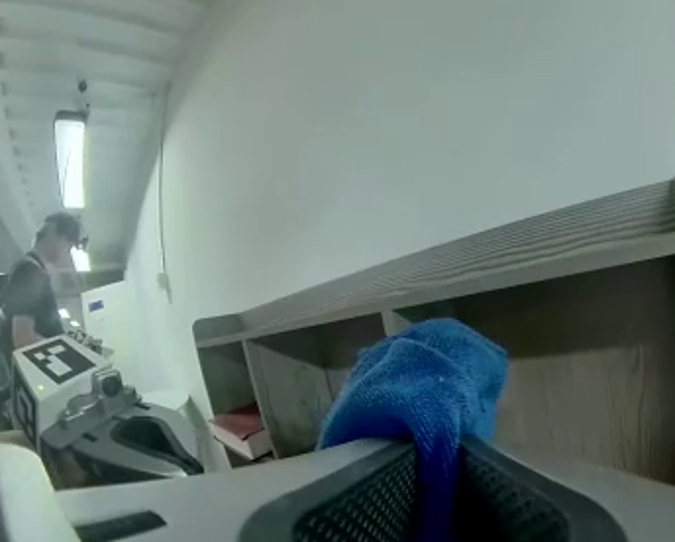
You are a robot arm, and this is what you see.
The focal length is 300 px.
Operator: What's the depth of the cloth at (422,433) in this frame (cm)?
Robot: The camera sees the cloth at (422,433) at a depth of 9.1 cm.
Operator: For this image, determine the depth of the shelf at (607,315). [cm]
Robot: In this image, the depth of the shelf at (607,315) is roughly 20.1 cm.
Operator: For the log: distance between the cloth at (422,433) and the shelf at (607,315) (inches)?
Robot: The real-world distance between the cloth at (422,433) and the shelf at (607,315) is approximately 9.9 in.
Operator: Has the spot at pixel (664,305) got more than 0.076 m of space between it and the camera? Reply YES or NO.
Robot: YES
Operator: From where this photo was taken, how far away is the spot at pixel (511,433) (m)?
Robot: Relative to the camera, the spot at pixel (511,433) sits at a depth of 0.279 m.
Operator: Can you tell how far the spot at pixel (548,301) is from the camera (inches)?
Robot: Along the camera's viewing axis, the spot at pixel (548,301) is 9.8 in out.
